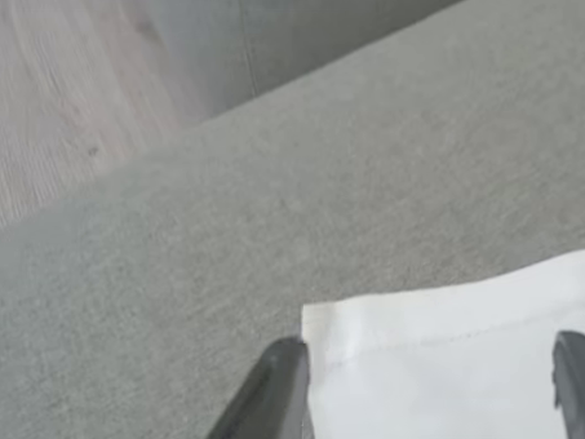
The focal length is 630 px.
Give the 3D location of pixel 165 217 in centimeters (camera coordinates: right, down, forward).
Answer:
(-4.2, 0.0, 23.1)

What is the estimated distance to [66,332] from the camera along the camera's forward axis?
0.694 feet

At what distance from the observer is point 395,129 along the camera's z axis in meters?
0.22

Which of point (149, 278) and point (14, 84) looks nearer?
point (149, 278)

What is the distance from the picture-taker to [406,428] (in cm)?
15.6

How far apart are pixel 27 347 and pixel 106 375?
0.03 meters

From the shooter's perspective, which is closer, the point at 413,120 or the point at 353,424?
the point at 353,424

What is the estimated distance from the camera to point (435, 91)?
23.2cm

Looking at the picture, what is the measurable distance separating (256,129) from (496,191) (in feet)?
0.32

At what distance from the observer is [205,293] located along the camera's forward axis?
20.3 cm

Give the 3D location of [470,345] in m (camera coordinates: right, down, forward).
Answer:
(0.047, 0.034, 0.163)

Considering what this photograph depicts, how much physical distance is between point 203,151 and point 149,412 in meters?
0.10

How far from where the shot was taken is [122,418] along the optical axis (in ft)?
0.61

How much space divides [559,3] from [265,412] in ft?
0.73

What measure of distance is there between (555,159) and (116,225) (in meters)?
0.15

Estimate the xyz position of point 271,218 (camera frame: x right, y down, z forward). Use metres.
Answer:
(-0.006, 0.000, 0.215)

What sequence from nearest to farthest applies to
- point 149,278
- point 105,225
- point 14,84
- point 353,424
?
1. point 353,424
2. point 149,278
3. point 105,225
4. point 14,84

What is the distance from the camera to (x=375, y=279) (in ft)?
0.61

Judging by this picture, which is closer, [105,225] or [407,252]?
[407,252]

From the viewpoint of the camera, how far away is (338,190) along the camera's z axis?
0.21 m

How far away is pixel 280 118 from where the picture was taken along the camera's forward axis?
0.25m

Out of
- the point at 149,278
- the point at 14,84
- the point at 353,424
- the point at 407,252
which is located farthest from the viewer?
the point at 14,84

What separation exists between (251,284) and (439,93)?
9.8cm
